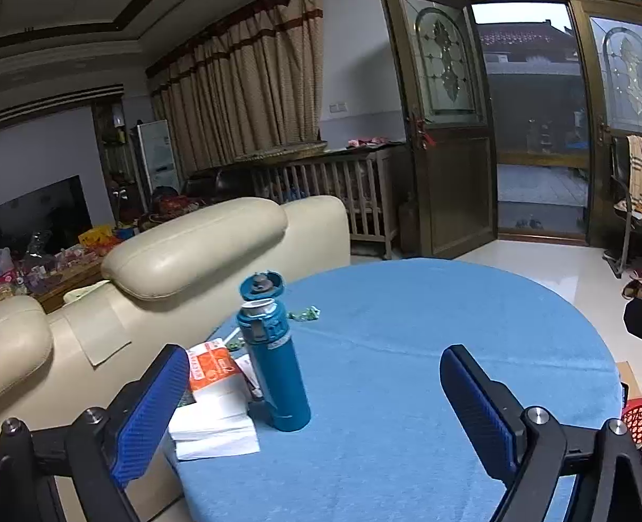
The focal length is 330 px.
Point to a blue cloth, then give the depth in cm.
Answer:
(419, 371), 51.9 cm

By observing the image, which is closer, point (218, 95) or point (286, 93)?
point (286, 93)

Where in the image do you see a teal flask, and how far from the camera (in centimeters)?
[276,360], 40.0 centimeters

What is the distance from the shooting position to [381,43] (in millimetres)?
2382

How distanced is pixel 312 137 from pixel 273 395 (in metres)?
2.989

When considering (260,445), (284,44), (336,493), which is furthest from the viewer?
(284,44)

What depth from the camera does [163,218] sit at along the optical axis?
317.8cm

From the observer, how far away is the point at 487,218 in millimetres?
2456

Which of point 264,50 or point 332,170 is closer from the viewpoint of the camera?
point 332,170

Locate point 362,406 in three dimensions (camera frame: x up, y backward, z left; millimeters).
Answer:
(-226, -467, -66)

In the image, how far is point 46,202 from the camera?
2.745 m

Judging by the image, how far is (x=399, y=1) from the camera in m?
1.586

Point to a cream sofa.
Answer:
[128, 297]

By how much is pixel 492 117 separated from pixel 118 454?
2806mm

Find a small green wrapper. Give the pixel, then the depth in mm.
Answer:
(305, 314), 753 mm

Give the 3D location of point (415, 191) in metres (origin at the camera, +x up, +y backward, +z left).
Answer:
(0.453, -2.043, -0.619)

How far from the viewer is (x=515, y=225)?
265.2 centimetres

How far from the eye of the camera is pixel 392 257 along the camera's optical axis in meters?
2.450

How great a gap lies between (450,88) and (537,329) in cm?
200.2

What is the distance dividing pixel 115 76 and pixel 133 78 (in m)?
0.309

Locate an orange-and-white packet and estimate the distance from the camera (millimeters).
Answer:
(210, 366), 500 millimeters

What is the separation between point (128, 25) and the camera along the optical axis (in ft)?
8.348
